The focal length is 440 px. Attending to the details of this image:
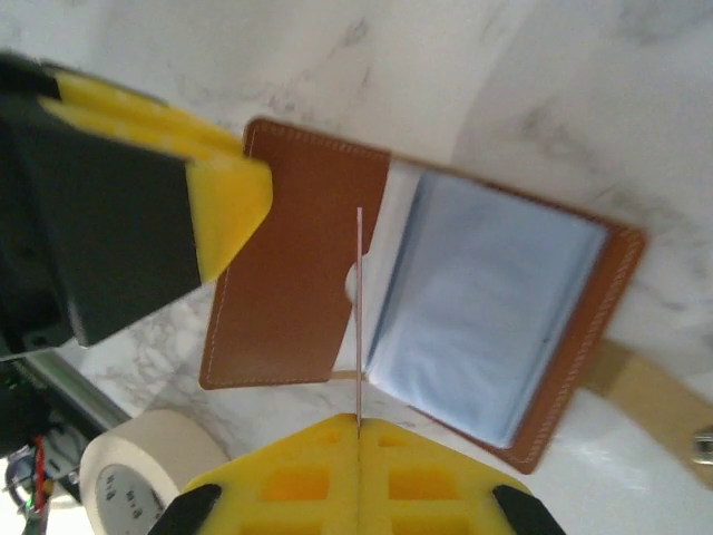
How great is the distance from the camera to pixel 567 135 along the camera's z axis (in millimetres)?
155

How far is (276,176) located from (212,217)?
1.46 inches

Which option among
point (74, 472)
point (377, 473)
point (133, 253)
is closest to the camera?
point (377, 473)

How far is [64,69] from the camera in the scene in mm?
142

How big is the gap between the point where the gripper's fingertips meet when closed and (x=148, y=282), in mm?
68

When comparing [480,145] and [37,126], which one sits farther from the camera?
[480,145]

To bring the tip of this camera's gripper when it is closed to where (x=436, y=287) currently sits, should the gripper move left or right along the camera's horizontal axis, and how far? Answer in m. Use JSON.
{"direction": "right", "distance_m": 0.031}

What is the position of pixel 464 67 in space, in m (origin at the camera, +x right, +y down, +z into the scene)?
(0.042, -0.078, 0.168)

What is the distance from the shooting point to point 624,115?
0.480 feet

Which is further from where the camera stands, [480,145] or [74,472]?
[74,472]

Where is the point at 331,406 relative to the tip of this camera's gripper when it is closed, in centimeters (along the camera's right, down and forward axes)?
(-1.3, 3.3, 13.2)

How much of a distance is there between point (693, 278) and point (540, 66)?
0.09m

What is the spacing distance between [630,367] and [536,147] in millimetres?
86

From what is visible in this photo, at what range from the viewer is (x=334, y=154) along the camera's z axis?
0.15 m

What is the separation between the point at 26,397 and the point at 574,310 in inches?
16.17

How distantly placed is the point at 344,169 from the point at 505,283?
0.239ft

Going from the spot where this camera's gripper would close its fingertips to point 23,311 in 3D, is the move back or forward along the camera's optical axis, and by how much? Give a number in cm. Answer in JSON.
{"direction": "forward", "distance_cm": 1.7}

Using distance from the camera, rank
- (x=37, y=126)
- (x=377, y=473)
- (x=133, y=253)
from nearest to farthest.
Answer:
(x=377, y=473) → (x=37, y=126) → (x=133, y=253)

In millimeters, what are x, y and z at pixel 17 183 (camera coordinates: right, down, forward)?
(-74, -19, 95)

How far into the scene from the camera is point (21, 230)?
10.0cm

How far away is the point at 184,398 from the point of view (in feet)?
0.92

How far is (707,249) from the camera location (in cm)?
14.2

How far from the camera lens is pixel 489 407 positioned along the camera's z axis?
17.5 cm

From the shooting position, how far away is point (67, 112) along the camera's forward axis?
108mm

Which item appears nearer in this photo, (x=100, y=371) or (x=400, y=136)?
(x=400, y=136)

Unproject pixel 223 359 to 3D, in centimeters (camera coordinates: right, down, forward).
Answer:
(-5.1, 3.4, 16.7)

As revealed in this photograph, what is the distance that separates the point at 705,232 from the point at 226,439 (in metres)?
0.26
